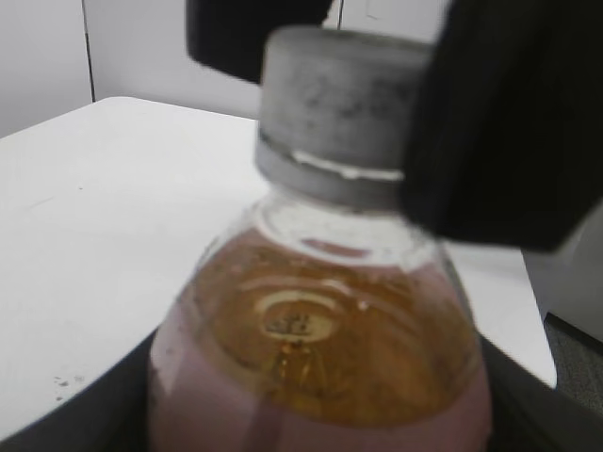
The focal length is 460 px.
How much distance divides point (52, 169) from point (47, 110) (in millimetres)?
251

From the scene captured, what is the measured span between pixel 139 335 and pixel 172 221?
0.14 meters

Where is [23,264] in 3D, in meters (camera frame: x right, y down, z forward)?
(-0.196, 0.038, 0.329)

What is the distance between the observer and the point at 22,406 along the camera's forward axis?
0.23 m

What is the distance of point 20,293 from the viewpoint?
0.30 m

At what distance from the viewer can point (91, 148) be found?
52.6 cm

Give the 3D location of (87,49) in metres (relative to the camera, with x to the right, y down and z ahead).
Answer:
(-0.313, -0.236, 0.683)

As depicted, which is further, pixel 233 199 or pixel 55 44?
pixel 55 44

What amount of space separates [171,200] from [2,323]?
0.613ft

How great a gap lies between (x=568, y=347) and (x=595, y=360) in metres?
0.06

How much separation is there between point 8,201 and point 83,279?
0.14 m

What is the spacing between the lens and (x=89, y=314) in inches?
11.47

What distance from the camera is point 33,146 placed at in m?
0.51

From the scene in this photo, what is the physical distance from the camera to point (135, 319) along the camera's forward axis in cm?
29.2

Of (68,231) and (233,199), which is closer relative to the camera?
(68,231)

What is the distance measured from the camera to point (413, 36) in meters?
0.58

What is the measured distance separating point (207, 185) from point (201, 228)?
0.09 metres

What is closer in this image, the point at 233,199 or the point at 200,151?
the point at 233,199

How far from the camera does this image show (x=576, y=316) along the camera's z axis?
3.644ft

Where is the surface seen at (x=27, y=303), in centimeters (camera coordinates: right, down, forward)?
(-17.2, 5.8, 29.4)

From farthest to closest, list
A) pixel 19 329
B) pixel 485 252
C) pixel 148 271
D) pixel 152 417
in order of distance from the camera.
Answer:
pixel 485 252 → pixel 148 271 → pixel 19 329 → pixel 152 417

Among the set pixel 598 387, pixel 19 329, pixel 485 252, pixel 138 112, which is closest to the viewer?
pixel 19 329

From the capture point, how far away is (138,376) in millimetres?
77
